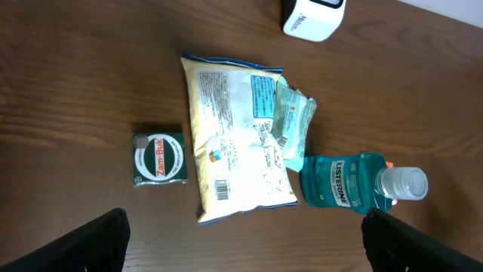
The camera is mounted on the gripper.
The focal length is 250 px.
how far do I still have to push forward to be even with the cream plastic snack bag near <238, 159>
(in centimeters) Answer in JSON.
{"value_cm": 19.3}
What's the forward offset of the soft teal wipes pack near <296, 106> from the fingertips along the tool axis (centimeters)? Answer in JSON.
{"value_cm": 27.3}
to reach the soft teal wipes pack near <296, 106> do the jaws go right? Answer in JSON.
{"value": true}
